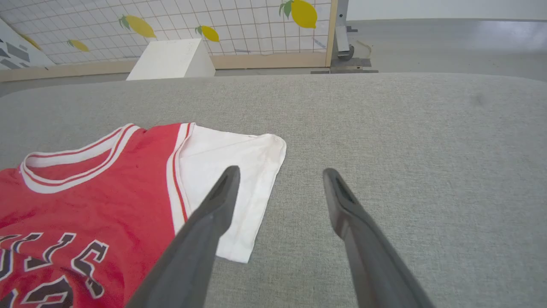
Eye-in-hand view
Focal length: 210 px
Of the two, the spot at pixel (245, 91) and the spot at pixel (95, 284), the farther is the spot at pixel (245, 91).
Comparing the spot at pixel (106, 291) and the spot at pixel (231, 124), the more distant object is the spot at pixel (231, 124).
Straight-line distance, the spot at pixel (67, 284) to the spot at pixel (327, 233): 0.239 metres.
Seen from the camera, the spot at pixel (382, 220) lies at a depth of 0.189 metres.
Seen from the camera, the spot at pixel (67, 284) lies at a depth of 0.179 metres.
